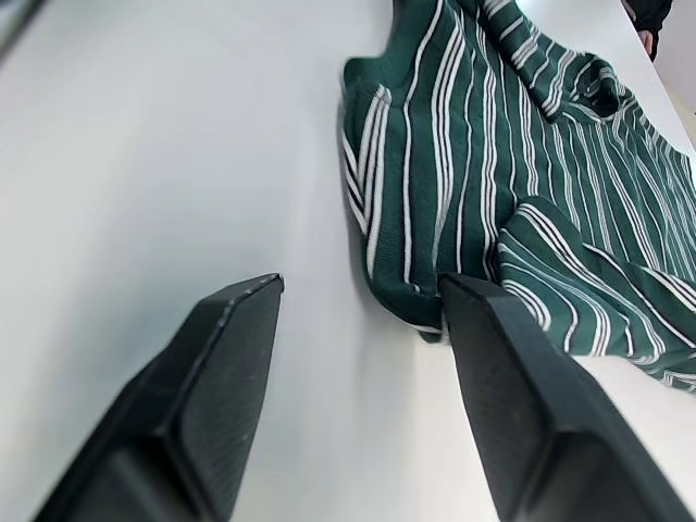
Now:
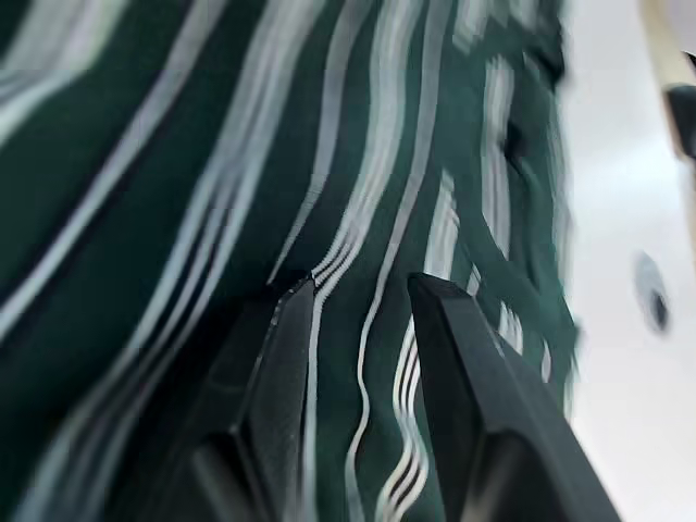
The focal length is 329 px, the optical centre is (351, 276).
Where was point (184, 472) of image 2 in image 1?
on the gripper
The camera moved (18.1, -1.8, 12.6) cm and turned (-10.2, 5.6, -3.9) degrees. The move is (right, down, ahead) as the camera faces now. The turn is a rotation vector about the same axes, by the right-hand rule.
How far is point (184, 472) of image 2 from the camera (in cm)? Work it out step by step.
Match in image 1: it moves with the camera, so can't triangulate
Depth ≈ 5.1 cm
